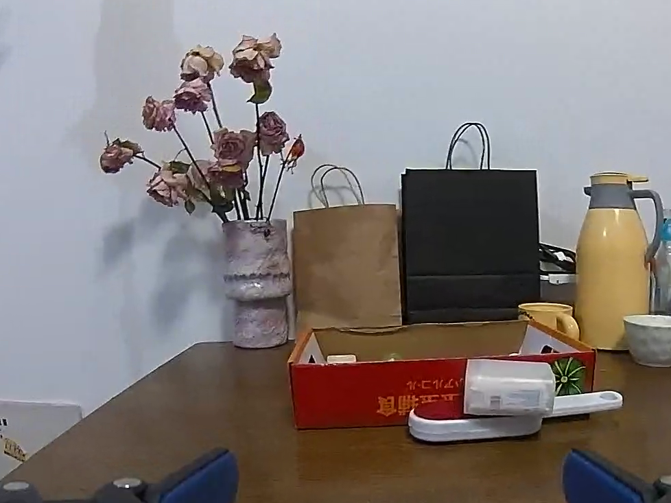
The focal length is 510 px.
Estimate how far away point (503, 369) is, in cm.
47.7
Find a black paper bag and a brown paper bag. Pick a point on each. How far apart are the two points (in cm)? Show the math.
Black paper bag: at (471, 241), depth ≈ 93.3 cm
Brown paper bag: at (347, 265), depth ≈ 97.2 cm
Gap in the image plane ≈ 23.5 cm
Depth gap = 97.2 - 93.3 = 3.9 cm
Distance = √(gap in the image plane² + depth gap²) = √(23.5² + 3.9²) = 23.8 cm
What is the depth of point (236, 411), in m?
0.58
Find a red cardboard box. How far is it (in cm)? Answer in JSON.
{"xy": [398, 401], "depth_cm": 52.2}
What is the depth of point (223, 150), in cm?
78.1
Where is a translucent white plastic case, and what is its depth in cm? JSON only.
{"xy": [507, 391], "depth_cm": 45.3}
